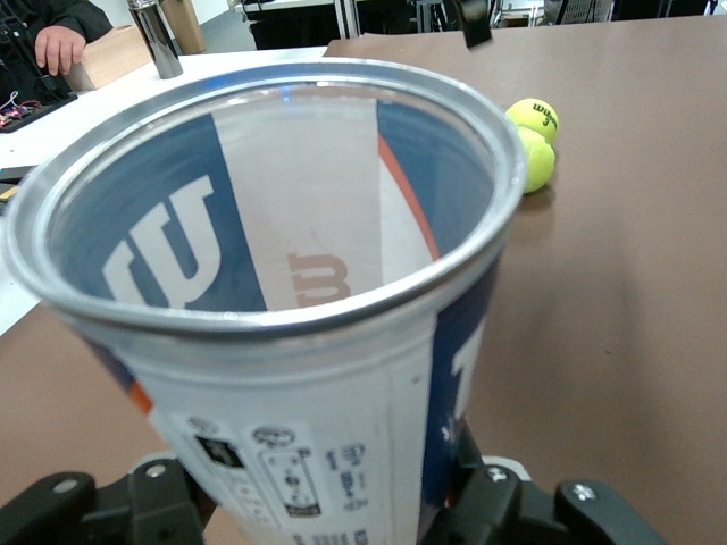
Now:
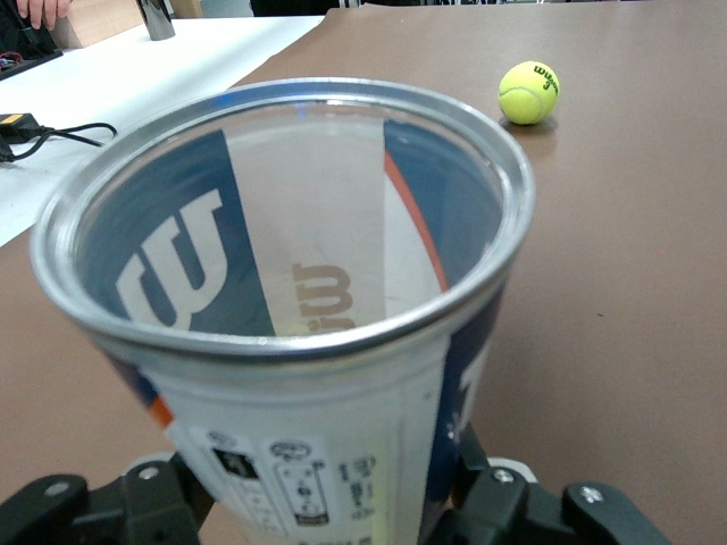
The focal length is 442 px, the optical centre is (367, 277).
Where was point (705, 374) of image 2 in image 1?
[711, 408]
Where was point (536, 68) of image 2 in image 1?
[535, 106]
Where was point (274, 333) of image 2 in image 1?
hidden
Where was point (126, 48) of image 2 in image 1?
[136, 86]
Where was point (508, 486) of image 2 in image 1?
on the gripper
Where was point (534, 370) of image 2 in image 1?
[549, 409]
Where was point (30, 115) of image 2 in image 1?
hidden
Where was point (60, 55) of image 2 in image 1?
[75, 98]
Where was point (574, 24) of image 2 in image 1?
[569, 48]
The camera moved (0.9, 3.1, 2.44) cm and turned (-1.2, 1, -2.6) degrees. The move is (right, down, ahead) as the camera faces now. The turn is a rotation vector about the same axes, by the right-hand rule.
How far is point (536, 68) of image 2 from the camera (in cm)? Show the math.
In image 1: (535, 106)
Lens distortion: small
With the camera's turn undone = (535, 106) rotated by (1.2, -1, 2.6) degrees = (535, 104)
Parallax in y = 104 - 68 = 36 px
Pixels from centre = 104 - 277 = -173 px
Depth = (focal length * move down - pixels from centre * move ahead) / parallax = (442 * 3.1 - (-173) * 2.44) / 36 = (1370.2 - (-422.12)) / 36 = 1792.32 / 36 = 49.8 cm
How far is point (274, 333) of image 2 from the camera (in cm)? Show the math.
In image 1: hidden, so can't triangulate
Depth ≈ 17.6 cm
